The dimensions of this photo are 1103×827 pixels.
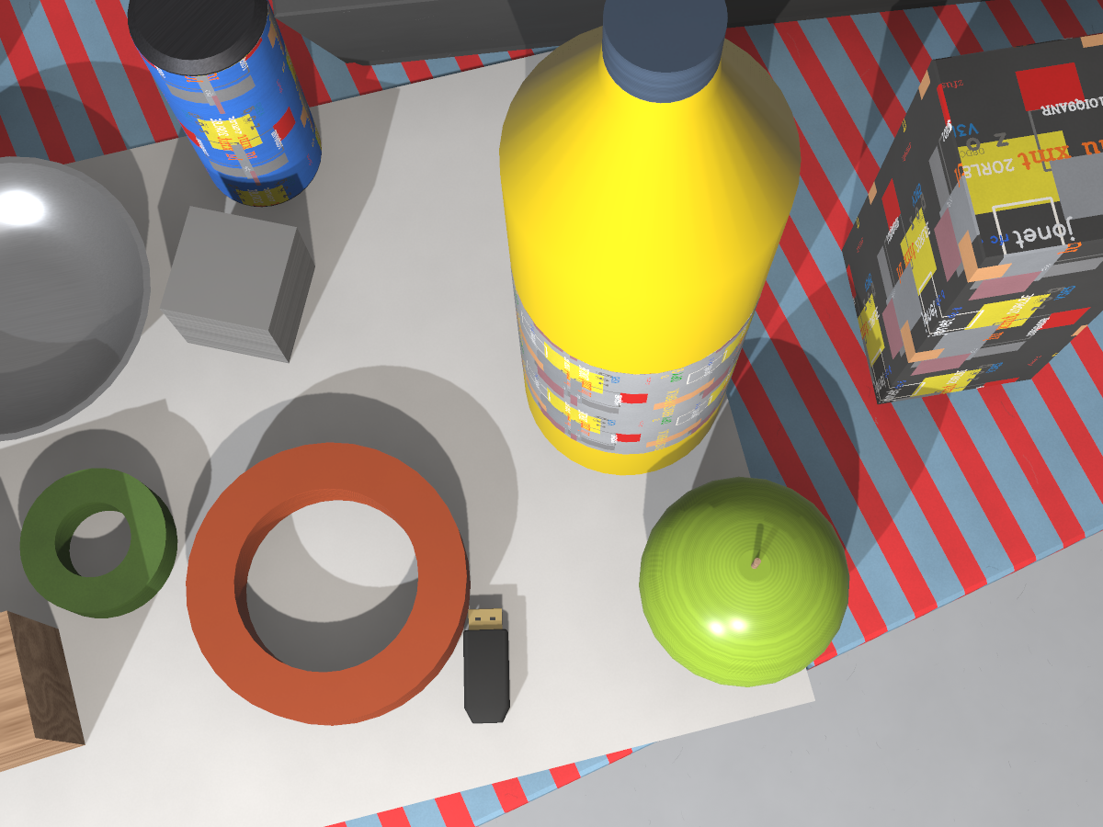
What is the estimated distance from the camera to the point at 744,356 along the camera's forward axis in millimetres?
665

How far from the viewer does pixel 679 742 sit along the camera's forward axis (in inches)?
55.54

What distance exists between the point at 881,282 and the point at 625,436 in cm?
12.9

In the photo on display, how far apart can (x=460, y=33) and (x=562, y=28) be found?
49mm

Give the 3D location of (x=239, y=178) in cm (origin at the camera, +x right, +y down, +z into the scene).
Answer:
(-13.6, -10.2, 65.1)

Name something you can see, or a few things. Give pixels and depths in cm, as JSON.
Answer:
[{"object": "plug", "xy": [486, 667], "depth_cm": 62.0}, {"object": "box", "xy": [984, 221], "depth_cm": 48.9}]

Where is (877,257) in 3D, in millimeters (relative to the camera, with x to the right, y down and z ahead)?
(134, -64, 617)

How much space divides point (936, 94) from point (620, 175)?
16.3 centimetres

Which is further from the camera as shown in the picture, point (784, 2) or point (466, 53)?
point (466, 53)

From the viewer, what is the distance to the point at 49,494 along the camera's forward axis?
632 mm

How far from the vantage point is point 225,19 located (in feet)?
1.84

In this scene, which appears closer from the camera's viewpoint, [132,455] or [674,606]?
[674,606]

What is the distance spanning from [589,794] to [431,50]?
0.90 metres

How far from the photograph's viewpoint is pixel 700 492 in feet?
1.94

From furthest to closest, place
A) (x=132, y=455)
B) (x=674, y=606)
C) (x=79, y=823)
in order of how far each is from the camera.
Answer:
(x=132, y=455)
(x=79, y=823)
(x=674, y=606)

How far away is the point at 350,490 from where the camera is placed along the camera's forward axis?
2.053 feet

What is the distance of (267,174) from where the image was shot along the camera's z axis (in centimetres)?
64.9

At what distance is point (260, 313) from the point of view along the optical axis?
622 millimetres
